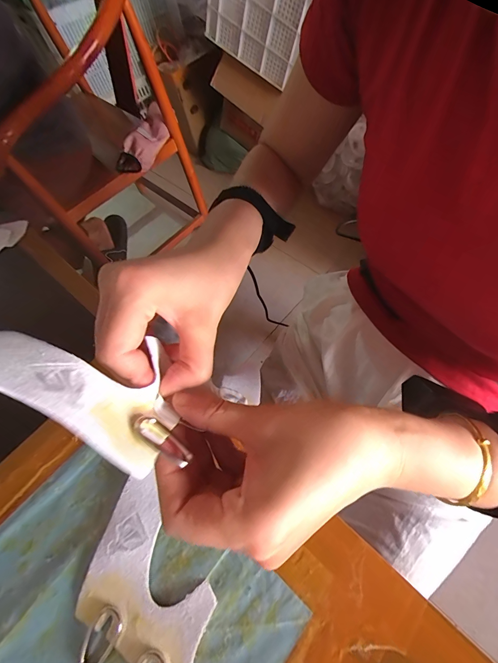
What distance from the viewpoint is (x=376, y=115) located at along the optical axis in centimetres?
20.1

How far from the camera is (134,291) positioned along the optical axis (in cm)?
16.7

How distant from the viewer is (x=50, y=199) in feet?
2.555

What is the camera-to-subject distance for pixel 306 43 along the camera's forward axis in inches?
9.13

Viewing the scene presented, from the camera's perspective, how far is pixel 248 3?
2.920 ft

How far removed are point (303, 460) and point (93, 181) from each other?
1.053 metres

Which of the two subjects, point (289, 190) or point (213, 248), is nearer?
point (213, 248)

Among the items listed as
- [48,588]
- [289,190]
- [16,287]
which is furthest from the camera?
[16,287]

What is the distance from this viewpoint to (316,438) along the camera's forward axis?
0.156 m

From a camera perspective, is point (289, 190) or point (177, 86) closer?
point (289, 190)

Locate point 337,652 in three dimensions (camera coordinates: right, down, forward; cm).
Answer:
(5.5, 19.2, 19.4)

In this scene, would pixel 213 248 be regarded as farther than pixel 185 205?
No

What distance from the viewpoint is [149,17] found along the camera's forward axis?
3.935 feet

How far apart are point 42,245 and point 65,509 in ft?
1.126

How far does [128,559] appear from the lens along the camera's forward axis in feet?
0.749

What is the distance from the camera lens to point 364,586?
0.667 ft

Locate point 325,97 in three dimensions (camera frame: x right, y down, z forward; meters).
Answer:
(0.067, -0.199, 0.243)

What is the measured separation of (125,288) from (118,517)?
172mm

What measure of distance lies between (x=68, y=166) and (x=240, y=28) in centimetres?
74.2

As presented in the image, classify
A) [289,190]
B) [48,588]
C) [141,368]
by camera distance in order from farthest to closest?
[289,190] → [48,588] → [141,368]

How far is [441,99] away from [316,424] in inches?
7.44

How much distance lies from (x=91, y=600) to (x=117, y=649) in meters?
0.032

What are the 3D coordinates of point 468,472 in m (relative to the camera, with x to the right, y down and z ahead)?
(0.126, 0.080, 0.171)
